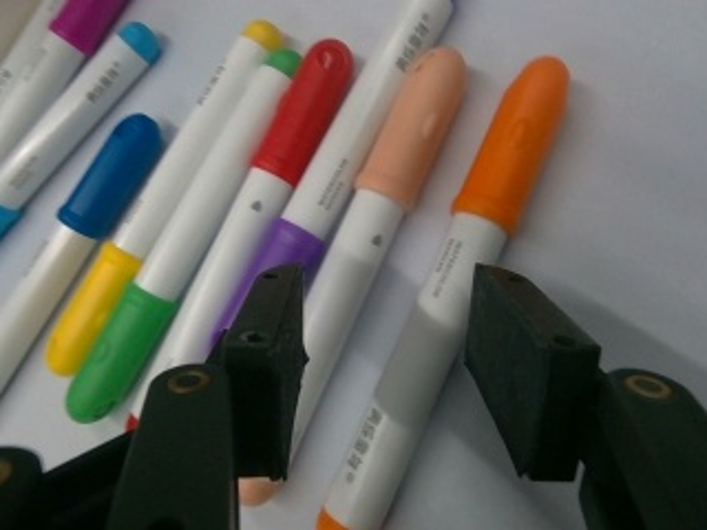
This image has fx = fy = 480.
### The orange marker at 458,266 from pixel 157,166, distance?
10.8 cm or so.

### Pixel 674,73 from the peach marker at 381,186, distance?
8.1 cm or so.

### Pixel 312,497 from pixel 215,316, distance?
5.8 cm or so.

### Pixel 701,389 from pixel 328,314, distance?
9.0 cm or so.

